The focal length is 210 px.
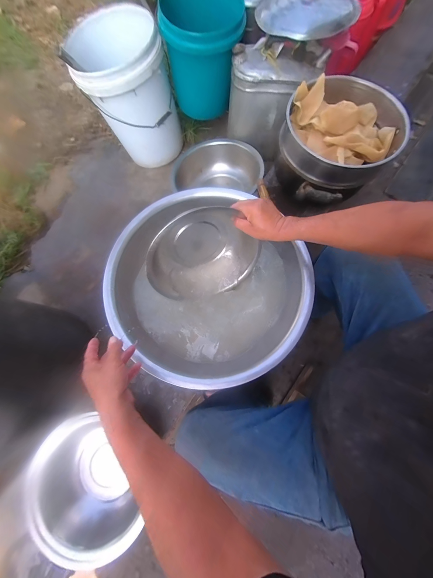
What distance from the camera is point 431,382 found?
0.21m

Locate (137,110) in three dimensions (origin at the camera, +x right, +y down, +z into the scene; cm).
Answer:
(-27.4, -61.7, 72.5)

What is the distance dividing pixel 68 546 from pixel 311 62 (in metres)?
1.42

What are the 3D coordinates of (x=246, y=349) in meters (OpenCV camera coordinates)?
(0.078, 0.160, 0.550)

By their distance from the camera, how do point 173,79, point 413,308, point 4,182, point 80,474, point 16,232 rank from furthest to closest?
point 4,182, point 16,232, point 173,79, point 80,474, point 413,308

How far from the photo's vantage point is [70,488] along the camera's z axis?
1.633 feet

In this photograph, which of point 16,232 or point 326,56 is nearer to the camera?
point 326,56

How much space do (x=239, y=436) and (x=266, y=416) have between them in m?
0.07

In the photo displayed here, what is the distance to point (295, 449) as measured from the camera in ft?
1.29

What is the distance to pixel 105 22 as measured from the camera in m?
0.68

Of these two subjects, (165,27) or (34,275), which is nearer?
(165,27)

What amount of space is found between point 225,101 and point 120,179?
0.55 metres

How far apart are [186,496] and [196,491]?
0.02 metres

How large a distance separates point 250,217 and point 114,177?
85.6 cm

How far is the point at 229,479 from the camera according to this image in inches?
14.50

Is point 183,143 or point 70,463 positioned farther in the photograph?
point 183,143

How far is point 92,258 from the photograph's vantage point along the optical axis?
85.2 centimetres

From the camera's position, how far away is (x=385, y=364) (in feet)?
0.90

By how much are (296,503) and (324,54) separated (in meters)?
1.15

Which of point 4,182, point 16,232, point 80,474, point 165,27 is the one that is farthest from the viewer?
point 4,182

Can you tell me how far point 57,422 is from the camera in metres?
0.62

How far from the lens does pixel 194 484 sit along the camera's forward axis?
272 mm

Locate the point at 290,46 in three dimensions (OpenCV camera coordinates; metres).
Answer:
(0.219, -0.722, 0.622)
